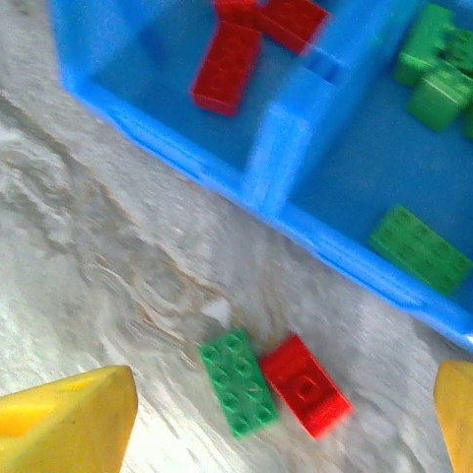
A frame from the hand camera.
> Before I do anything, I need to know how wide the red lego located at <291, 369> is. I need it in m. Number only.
0.032
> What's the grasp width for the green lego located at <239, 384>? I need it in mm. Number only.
32
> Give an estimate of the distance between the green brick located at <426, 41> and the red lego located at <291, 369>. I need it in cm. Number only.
24.6
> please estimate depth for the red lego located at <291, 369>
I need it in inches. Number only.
9.7
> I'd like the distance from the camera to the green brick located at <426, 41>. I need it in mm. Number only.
273
